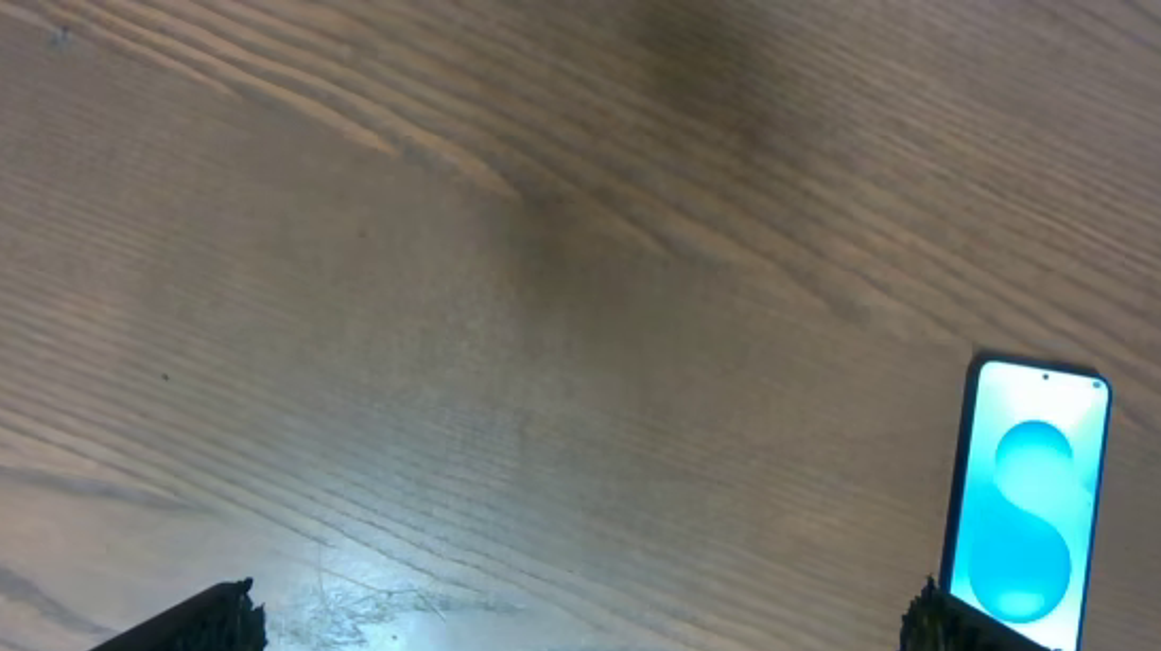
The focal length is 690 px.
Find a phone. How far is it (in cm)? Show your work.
Location: (1036, 403)
Edge pixels: (952, 497), (1095, 516)
Size in pixels = √((1095 - 952)² + (516 - 497)²) = 144 px
Physical size ≈ 7.5 cm
Depth = focal length × physical size / size in pixels = 690 × 7.5 / 144 = 35.9 cm
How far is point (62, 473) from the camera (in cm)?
30.1
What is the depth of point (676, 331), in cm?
33.4
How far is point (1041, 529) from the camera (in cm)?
34.3
